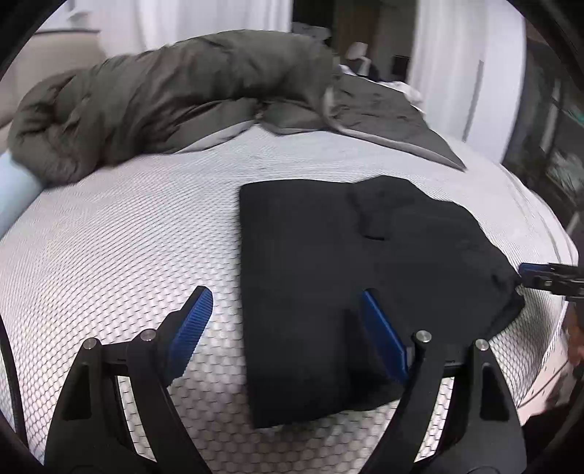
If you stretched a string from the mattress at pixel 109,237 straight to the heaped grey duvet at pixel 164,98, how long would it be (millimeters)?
357 millimetres

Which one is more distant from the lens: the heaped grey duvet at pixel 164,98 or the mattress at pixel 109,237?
The more distant is the heaped grey duvet.

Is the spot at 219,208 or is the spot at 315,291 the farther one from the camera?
My answer is the spot at 219,208.

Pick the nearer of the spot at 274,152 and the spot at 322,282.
The closer one is the spot at 322,282.

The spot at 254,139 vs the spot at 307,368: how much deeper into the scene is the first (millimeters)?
It's 440 millimetres farther away.

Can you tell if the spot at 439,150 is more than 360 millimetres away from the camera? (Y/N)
Y.

